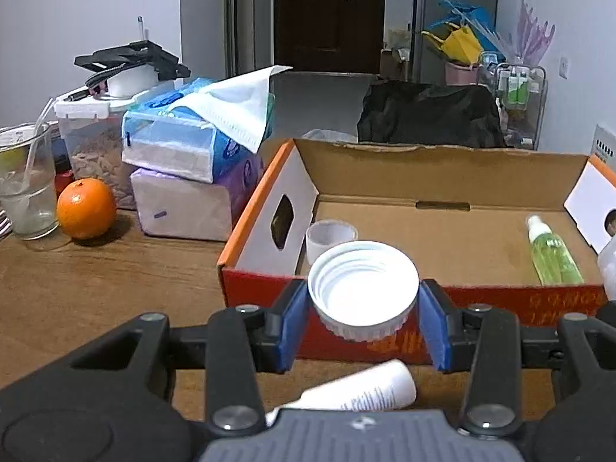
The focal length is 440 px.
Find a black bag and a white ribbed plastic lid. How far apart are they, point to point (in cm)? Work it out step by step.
Black bag: at (401, 112), depth ≈ 150.3 cm
White ribbed plastic lid: at (362, 284), depth ≈ 16.0 cm
Gap across the image ≈ 30.7 cm
Depth gap = 150.3 - 16.0 = 134.3 cm
Total distance = sqrt(gap across the image^2 + depth gap^2) = sqrt(30.7^2 + 134.3^2) = 137.8 cm
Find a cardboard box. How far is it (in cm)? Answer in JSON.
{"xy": [453, 207], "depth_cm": 46.9}
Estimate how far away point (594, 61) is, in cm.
143.9
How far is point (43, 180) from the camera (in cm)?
36.9
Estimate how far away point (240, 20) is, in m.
3.599
